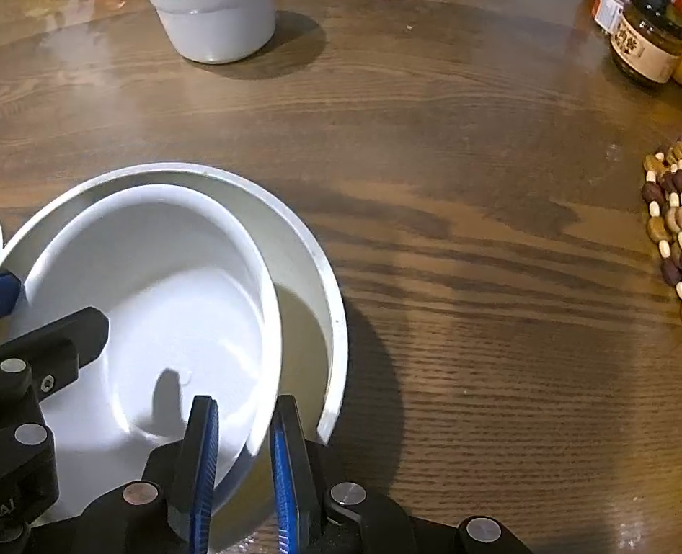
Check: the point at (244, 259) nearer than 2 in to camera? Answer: No.
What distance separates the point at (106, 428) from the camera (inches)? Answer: 6.0 in.
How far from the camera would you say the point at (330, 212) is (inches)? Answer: 8.5 in.
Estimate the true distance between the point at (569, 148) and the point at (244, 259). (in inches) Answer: 8.7 in.
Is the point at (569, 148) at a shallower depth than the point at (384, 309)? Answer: No.
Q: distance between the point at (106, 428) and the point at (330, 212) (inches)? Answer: 5.6 in.
